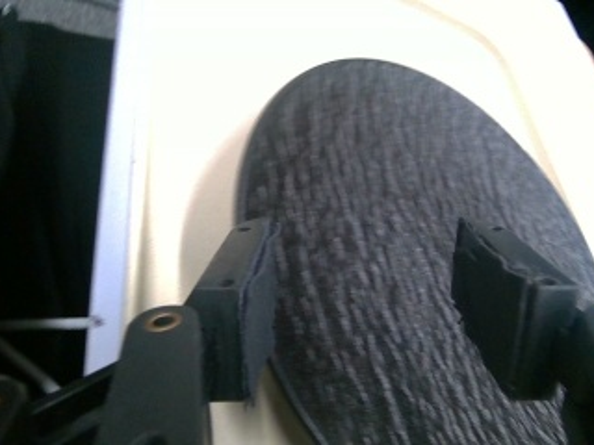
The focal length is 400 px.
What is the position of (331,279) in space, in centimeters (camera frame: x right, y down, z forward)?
(1.3, 2.1, 15.0)

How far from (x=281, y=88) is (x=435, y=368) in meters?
0.14

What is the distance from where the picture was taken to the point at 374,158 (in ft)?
0.62

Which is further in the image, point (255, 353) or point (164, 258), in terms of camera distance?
point (164, 258)

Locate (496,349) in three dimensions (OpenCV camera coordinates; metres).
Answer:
(0.040, 0.026, 0.078)

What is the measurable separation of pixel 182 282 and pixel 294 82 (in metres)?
0.11

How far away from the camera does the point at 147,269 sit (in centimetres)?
13.0

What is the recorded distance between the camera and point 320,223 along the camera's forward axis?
16.2 cm

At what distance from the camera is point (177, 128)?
15.5cm

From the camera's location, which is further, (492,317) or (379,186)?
(379,186)

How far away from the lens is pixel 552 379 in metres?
0.07

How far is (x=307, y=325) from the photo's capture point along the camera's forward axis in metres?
0.13

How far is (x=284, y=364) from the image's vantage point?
11.7 centimetres

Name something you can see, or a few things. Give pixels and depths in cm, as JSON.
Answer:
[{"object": "plate", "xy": [401, 241], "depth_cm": 17.5}]

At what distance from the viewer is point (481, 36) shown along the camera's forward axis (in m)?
0.31

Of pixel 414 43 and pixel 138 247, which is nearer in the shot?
pixel 138 247

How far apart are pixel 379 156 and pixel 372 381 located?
0.341ft

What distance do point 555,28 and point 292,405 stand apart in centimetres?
52.0
